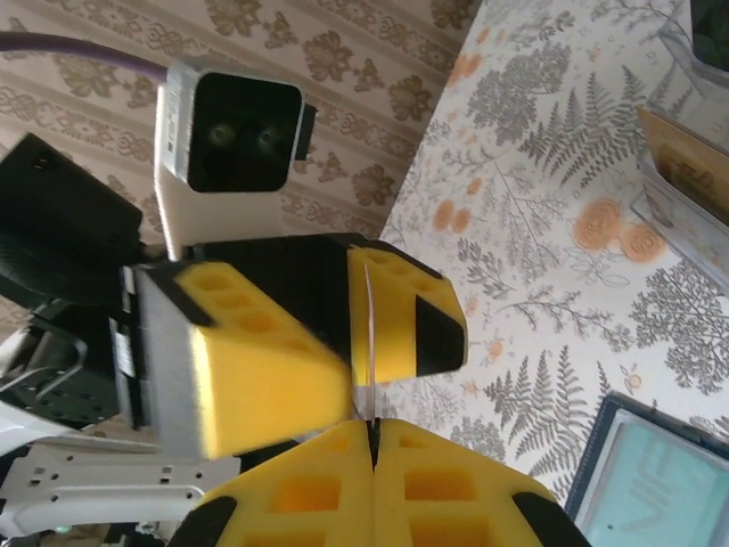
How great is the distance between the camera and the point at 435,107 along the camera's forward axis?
620mm

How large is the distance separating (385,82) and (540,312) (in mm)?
450

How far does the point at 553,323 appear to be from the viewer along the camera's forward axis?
33.5 cm

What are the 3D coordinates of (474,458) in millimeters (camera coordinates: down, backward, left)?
(30, -72, -17)

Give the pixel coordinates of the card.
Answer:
(370, 343)

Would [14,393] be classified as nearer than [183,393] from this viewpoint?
No

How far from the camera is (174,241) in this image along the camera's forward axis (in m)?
0.163

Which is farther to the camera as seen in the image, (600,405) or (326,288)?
(600,405)

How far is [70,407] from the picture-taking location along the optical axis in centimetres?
24.7

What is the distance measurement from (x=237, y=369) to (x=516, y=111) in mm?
434

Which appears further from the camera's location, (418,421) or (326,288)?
(418,421)

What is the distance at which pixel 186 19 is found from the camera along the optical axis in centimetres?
55.5

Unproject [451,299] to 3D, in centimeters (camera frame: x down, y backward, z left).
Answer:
(0.9, -15.5, -2.9)

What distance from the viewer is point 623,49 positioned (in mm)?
347

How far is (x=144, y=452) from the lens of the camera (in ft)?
1.390

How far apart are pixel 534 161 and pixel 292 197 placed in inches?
14.98

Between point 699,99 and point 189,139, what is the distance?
0.308 meters

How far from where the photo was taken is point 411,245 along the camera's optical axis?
22.53 inches
